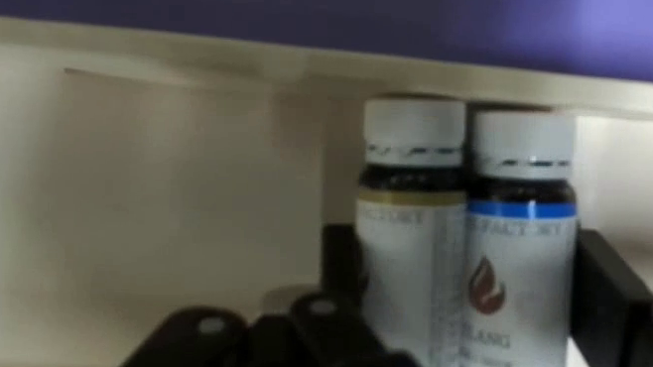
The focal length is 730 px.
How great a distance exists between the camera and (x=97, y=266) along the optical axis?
0.170 metres

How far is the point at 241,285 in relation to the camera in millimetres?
171

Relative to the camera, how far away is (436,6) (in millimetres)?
167

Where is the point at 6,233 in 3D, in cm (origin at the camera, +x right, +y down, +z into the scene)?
(-7.4, 1.2, 16.9)

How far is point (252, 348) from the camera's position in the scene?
12.0cm

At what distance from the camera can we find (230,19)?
0.167 m

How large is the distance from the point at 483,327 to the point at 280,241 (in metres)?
0.050

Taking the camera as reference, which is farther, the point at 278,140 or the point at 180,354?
the point at 278,140

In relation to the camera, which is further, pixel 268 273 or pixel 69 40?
pixel 268 273

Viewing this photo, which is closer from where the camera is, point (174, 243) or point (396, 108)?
point (396, 108)

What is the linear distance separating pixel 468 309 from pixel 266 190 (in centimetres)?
5.3

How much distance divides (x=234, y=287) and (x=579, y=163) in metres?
0.085

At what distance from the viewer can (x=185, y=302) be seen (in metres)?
0.171

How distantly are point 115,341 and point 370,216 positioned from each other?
0.228 feet

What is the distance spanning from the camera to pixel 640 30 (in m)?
0.168

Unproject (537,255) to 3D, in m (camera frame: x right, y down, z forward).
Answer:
(0.043, 0.015, 0.149)

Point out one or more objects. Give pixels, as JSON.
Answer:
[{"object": "gold band", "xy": [409, 197]}, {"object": "blue band", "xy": [521, 209]}]

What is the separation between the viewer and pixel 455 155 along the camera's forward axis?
151 millimetres
